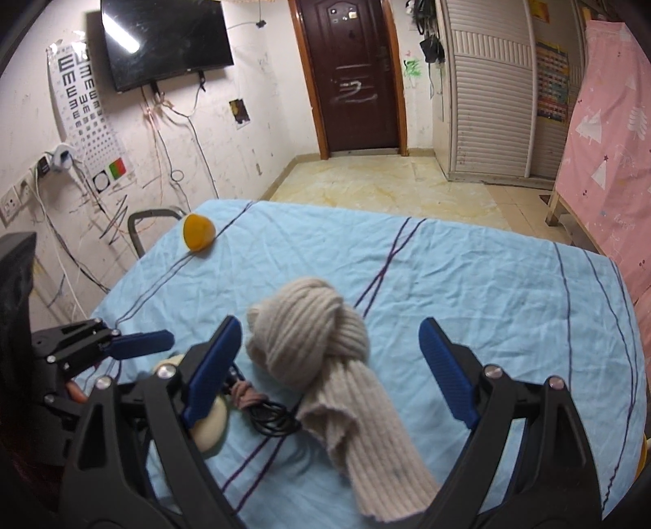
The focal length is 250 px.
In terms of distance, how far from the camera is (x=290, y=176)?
2.338 m

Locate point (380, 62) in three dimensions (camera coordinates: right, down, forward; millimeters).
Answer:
(484, -1834, 1816)

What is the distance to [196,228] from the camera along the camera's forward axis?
251 mm

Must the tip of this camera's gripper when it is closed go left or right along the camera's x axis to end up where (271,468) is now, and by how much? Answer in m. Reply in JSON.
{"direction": "left", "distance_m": 0.033}

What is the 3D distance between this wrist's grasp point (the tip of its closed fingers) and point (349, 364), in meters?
0.025

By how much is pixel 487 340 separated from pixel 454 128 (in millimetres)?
1890

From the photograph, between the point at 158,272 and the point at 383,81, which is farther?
the point at 383,81

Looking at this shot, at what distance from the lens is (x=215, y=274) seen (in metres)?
0.230

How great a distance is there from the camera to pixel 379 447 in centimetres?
8.7

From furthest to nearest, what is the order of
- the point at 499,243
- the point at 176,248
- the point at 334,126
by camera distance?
1. the point at 334,126
2. the point at 176,248
3. the point at 499,243

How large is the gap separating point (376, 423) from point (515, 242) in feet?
0.658

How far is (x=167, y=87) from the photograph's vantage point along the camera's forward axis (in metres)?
0.840

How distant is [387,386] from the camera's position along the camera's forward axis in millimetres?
130

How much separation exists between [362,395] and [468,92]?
1.966 metres

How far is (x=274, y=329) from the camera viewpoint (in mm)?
109

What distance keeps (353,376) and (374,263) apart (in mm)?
115

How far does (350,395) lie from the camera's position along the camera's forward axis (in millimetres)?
98

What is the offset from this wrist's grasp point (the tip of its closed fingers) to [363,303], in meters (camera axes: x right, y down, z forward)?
(0.024, -0.003, 0.050)

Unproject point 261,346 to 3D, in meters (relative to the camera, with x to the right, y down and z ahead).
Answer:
(-0.035, 0.047, 0.121)

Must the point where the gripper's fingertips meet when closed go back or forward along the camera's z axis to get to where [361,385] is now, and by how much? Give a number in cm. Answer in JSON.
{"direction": "back", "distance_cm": 2.5}

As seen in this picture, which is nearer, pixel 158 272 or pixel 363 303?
pixel 363 303

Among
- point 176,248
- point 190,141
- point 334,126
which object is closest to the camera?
point 176,248

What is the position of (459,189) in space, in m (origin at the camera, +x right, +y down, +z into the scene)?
(1.010, -0.524, 1.708)

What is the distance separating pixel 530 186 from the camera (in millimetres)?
1590

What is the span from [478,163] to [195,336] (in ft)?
6.949

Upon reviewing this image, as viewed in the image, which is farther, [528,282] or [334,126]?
[334,126]

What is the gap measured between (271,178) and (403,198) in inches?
44.63
